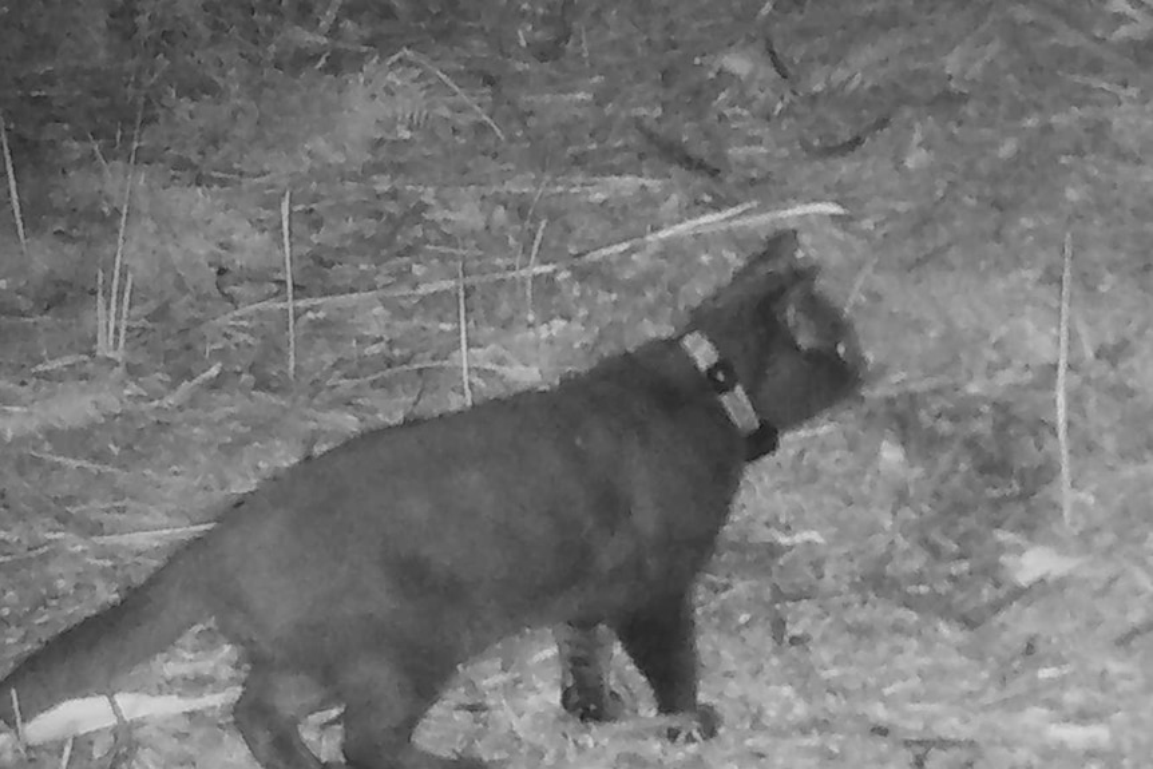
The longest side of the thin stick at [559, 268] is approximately 0.50m.
